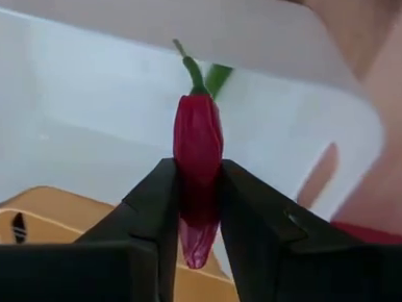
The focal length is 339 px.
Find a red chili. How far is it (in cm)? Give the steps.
Position in the image: (197, 140)
Endpoints: (173, 154), (222, 154)
Apparent size = 222 - 173 = 49 px
True size ≈ 1.4 cm
Depth = focal length · true size / apparent size = 339 · 1.4 / 49 = 9.7 cm
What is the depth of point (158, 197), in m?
0.077
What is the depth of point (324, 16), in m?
0.167
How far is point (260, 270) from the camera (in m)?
0.067
